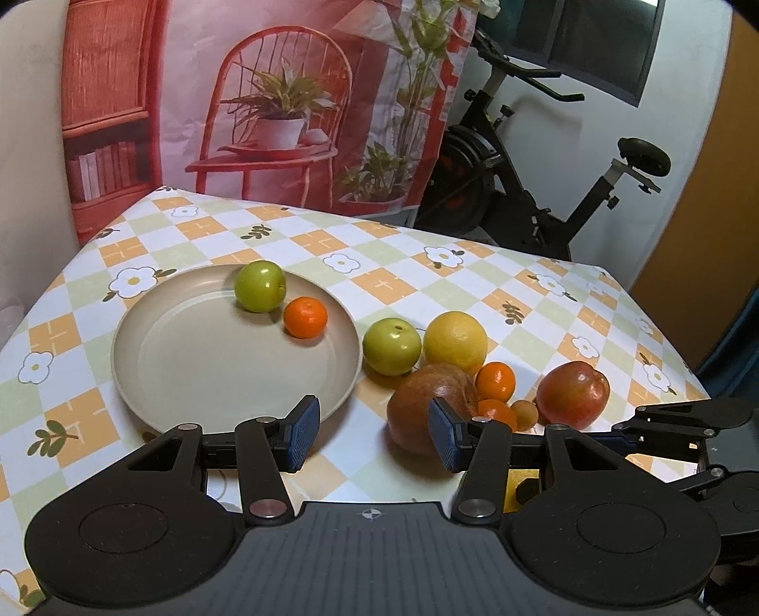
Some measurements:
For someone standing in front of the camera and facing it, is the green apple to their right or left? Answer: right
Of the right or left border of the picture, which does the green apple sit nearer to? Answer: left
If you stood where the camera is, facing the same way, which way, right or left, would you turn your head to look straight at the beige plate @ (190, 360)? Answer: left
